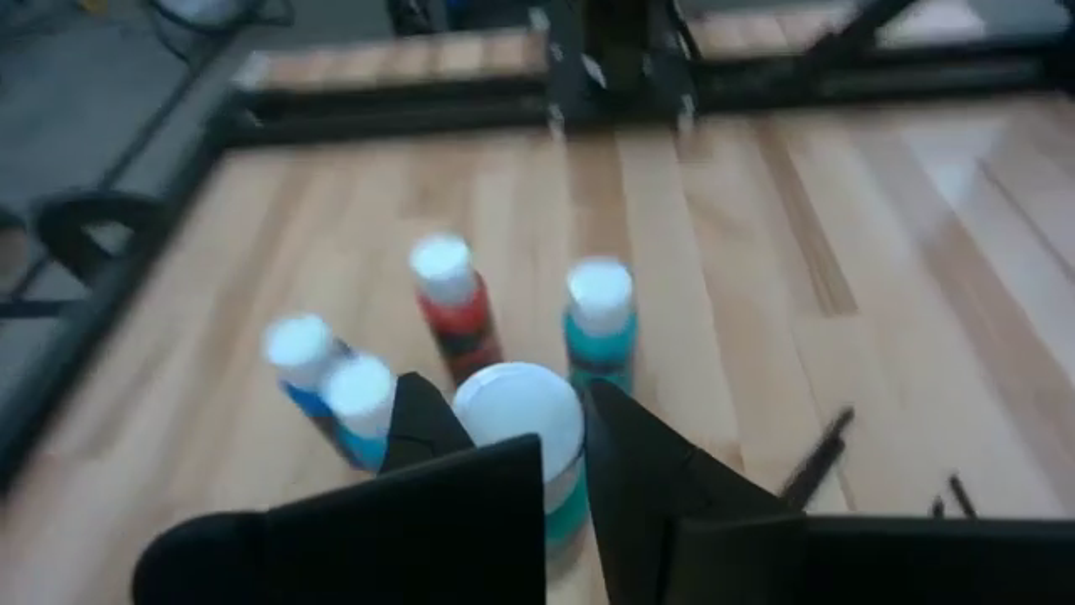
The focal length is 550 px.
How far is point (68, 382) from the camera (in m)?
0.343
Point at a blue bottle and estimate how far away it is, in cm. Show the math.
Position in the image: (598, 316)
Edge pixels: (563, 326), (635, 326)
Apparent size = 635 - 563 = 72 px
True size ~ 3.2 cm
Depth = focal length * true size / apparent size = 550 * 3.2 / 72 = 24.4 cm
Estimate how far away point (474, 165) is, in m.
0.455
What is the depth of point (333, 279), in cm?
38.6
